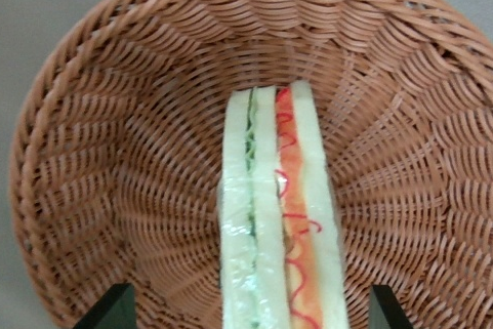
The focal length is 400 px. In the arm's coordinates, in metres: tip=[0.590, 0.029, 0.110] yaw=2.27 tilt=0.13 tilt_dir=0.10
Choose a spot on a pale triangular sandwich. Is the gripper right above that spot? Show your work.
Pale triangular sandwich: pixel (280, 240)
Where the gripper would land: (255, 290)
Gap right in the picture ≈ 0.009 m
Gap up in the picture ≈ 0.014 m
Picture right, in the arm's axes = (cos(yaw), sin(yaw)) = (cos(2.27), sin(2.27)) = (-0.644, 0.765)
Picture up, in the arm's axes = (-sin(yaw), cos(yaw)) = (-0.765, -0.644)
Move = gap right × picture right + gap up × picture up = 0.009 × (-0.644, 0.765) + 0.014 × (-0.765, -0.644) = (-0.017, -0.002) m
New position = tip + move = (0.590, 0.029) + (-0.017, -0.002) = (0.573, 0.027) m
Distance to move = √((-0.017)² + (-0.002)²) = 0.017 m
Lined up (within 0.02 m)? 0.017 < 0.02, so yes
